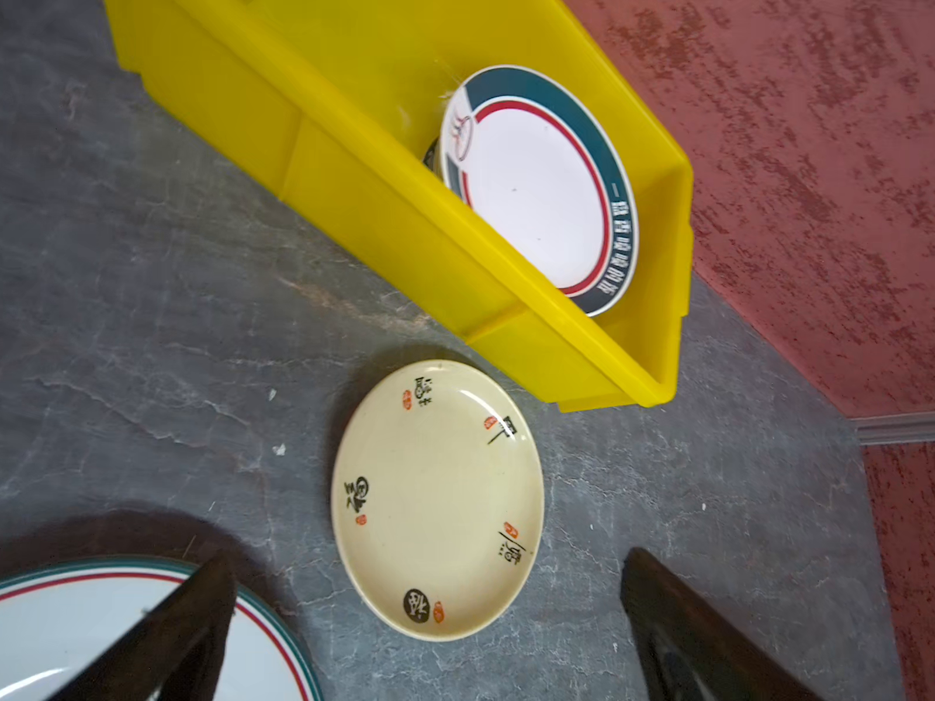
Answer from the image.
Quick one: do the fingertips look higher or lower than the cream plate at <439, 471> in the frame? Lower.
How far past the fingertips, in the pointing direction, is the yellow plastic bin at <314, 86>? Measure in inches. 5.4 in.
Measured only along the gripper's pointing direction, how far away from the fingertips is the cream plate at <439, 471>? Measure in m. 0.136 m.
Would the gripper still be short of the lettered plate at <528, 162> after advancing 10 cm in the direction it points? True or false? True.
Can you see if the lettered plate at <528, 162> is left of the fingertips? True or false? False.
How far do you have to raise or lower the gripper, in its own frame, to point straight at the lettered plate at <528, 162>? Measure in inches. Up 2.8 in.
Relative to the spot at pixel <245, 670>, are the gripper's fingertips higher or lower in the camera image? Higher.
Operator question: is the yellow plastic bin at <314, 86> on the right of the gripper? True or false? False.
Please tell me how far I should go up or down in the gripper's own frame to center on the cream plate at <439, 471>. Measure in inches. Down 3.8 in.
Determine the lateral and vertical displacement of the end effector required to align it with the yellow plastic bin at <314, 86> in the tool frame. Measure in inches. Left 1.9 in, then up 4.2 in.
